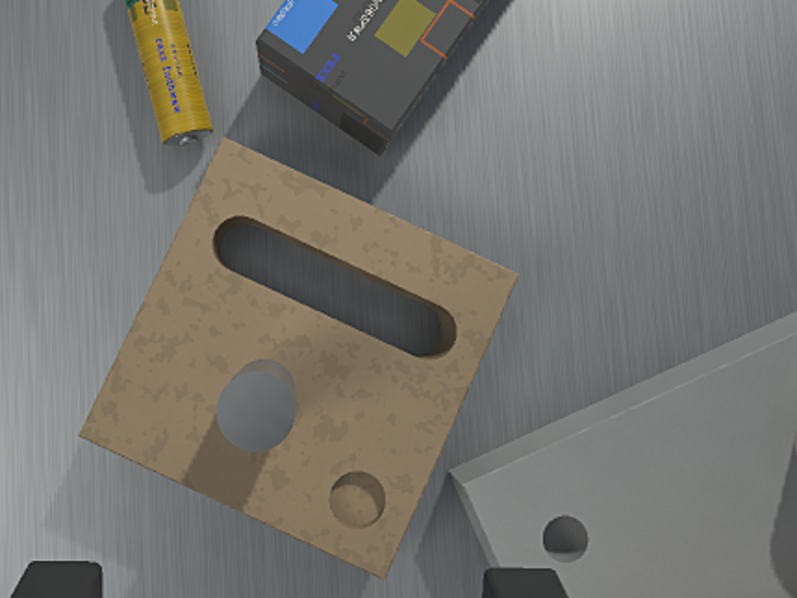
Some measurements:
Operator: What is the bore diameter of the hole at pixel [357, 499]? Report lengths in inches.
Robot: 0.5
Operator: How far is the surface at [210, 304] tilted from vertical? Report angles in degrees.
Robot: 90
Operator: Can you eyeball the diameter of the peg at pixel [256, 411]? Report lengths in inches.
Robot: 0.6
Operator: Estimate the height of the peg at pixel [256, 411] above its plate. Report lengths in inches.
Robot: 1.6
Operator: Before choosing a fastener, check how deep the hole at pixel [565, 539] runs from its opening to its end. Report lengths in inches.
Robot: 0.3
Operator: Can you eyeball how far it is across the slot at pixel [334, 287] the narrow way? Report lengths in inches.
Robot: 0.6
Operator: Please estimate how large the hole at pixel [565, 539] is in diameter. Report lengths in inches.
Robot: 0.5
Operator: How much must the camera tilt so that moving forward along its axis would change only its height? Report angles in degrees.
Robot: 7
